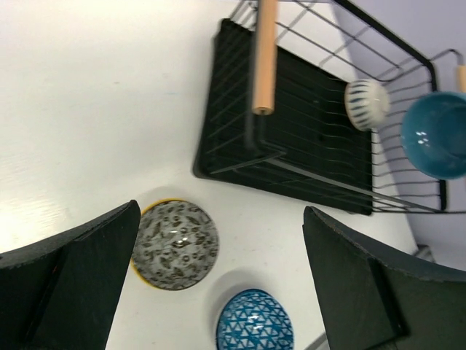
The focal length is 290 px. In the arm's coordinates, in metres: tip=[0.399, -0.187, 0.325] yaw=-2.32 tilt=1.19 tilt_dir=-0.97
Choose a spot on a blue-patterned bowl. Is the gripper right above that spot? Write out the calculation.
Blue-patterned bowl: at (255, 322)
Going straight down, the gripper lands at: (126, 234)
Offset right in the image ≈ 0.189 m
Offset up in the image ≈ -0.127 m
Image right, in the arm's axes = (cos(yaw), sin(yaw)) = (cos(-2.32), sin(-2.32)) = (-0.681, -0.732)
Image up, in the arm's axes = (-sin(yaw), cos(yaw)) = (0.732, -0.681)
Move = offset right · image right + offset up · image up = 0.189 · (-0.681, -0.732) + (-0.127) · (0.732, -0.681) = (-0.222, -0.052) m
Target = tip + move = (0.399, -0.187) + (-0.222, -0.052) = (0.177, -0.239) m
Length of the move = √((-0.222)² + (-0.052)²) = 0.228 m
Lined up (within 0.02 m)? 0.228 ≥ 0.02, so no
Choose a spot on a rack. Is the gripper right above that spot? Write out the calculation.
Rack: at (303, 152)
Going straight down, the gripper lands at: (126, 234)
Offset right in the image ≈ 0.315 m
Offset up in the image ≈ 0.168 m
Image right, in the arm's axes = (cos(yaw), sin(yaw)) = (cos(-2.32), sin(-2.32)) = (-0.681, -0.732)
Image up, in the arm's axes = (-sin(yaw), cos(yaw)) = (0.732, -0.681)
Move = offset right · image right + offset up · image up = 0.315 · (-0.681, -0.732) + 0.168 · (0.732, -0.681) = (-0.092, -0.345) m
Target = tip + move = (0.399, -0.187) + (-0.092, -0.345) = (0.307, -0.532) m
Length of the move = √((-0.092)² + (-0.345)²) = 0.357 m
Lined up (within 0.02 m)? 0.357 ≥ 0.02, so no
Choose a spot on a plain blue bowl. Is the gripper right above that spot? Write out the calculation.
Plain blue bowl: at (434, 122)
Going straight down, the gripper lands at: (126, 234)
Offset right in the image ≈ 0.346 m
Offset up in the image ≈ 0.151 m
Image right, in the arm's axes = (cos(yaw), sin(yaw)) = (cos(-2.32), sin(-2.32)) = (-0.681, -0.732)
Image up, in the arm's axes = (-sin(yaw), cos(yaw)) = (0.732, -0.681)
Move = offset right · image right + offset up · image up = 0.346 · (-0.681, -0.732) + 0.151 · (0.732, -0.681) = (-0.125, -0.356) m
Target = tip + move = (0.399, -0.187) + (-0.125, -0.356) = (0.274, -0.543) m
Length of the move = √((-0.125)² + (-0.356)²) = 0.377 m
Lined up (within 0.02 m)? 0.377 ≥ 0.02, so no
